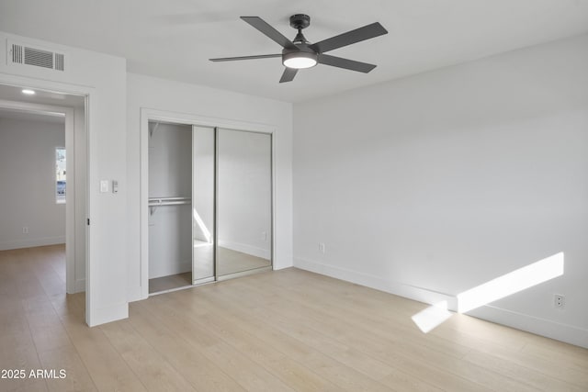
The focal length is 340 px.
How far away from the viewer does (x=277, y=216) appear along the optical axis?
522 centimetres

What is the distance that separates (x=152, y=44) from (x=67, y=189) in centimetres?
228

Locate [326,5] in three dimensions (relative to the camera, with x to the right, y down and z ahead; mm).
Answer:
(223, -1303, 2346)

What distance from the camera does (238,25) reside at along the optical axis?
104 inches

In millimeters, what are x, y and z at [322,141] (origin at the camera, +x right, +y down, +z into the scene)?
(406, -785, 4957)

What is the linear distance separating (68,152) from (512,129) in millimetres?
4855

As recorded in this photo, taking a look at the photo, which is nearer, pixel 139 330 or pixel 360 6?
pixel 360 6

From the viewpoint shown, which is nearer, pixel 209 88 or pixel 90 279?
pixel 90 279

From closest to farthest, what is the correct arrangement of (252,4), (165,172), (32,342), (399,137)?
(252,4) → (32,342) → (399,137) → (165,172)

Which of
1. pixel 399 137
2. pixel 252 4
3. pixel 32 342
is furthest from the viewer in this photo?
pixel 399 137

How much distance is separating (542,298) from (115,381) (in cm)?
345

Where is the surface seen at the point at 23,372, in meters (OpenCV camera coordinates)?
(-1.90, 1.24, 2.40)

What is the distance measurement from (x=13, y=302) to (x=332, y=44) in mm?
4260

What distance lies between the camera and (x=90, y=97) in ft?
10.4

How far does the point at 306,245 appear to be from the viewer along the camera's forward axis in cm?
523

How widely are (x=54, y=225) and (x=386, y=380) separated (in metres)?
7.32

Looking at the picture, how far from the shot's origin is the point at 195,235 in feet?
14.7

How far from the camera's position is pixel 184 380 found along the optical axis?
232cm

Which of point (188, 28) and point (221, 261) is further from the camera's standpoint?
point (221, 261)

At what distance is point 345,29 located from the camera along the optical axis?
2.71 m

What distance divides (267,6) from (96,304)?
2970mm

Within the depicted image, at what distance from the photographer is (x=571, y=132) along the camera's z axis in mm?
2832

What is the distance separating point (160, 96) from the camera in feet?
13.1
